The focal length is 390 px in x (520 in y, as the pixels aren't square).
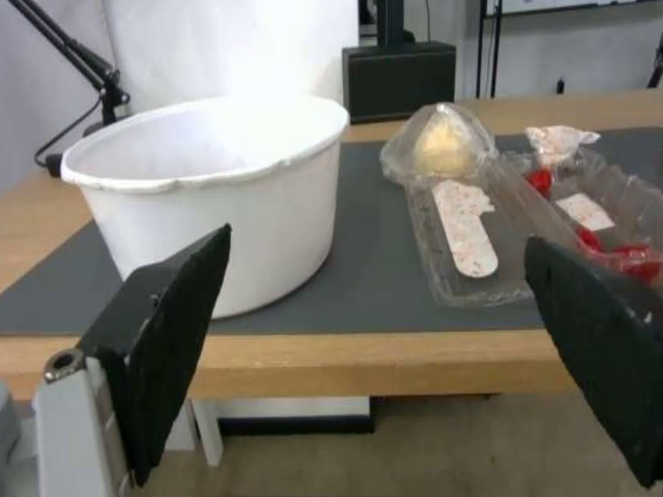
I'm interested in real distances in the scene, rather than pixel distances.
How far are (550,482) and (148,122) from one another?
3.809 feet

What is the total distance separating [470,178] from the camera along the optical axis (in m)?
0.440

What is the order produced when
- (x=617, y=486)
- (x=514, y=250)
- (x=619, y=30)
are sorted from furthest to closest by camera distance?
1. (x=619, y=30)
2. (x=617, y=486)
3. (x=514, y=250)

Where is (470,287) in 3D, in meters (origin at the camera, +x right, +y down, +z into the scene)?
(0.111, 0.023, 0.303)

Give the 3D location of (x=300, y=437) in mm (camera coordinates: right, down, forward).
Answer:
(-95, 444, 1207)

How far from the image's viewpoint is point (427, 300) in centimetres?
30.0

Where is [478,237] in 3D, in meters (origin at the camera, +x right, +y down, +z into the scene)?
(0.132, -0.008, 0.340)

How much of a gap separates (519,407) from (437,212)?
1.053 meters

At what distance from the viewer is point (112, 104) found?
713 millimetres

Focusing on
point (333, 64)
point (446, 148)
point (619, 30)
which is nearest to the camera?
point (446, 148)

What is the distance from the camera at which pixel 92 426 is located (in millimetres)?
65

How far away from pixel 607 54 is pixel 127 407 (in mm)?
3614

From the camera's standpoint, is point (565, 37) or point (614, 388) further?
point (565, 37)

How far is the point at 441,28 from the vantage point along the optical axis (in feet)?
9.129

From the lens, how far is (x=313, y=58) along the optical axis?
32.84 inches

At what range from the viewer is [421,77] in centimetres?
68.8

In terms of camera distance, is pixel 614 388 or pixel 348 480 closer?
pixel 614 388

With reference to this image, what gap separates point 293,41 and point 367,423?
2.779 feet

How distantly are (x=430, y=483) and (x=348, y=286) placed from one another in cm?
90.4

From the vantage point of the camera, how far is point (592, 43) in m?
2.771

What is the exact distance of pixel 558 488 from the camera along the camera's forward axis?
3.313ft

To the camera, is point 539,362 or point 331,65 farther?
point 331,65

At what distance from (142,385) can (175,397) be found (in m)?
0.015
